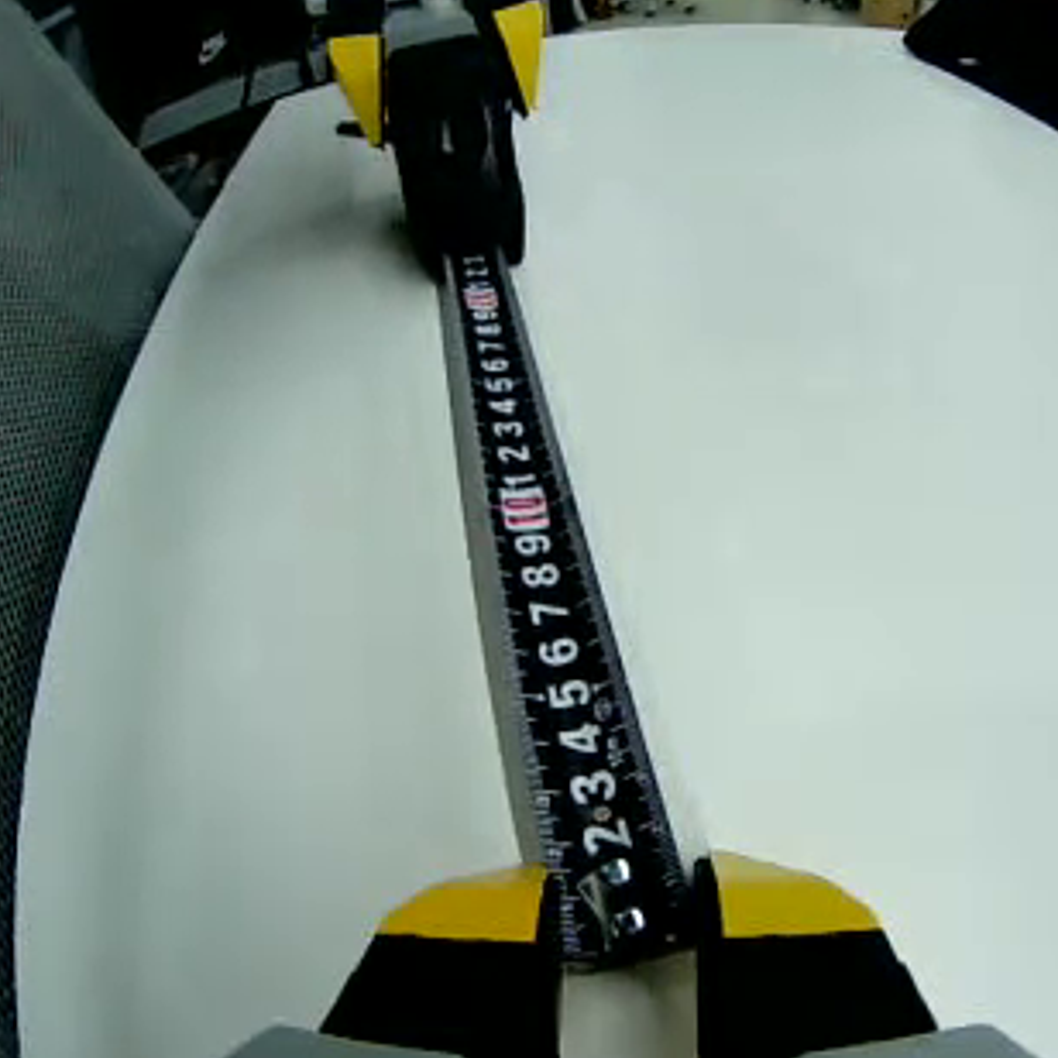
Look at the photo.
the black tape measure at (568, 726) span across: 2.7 centimetres
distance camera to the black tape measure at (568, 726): 13.8 centimetres
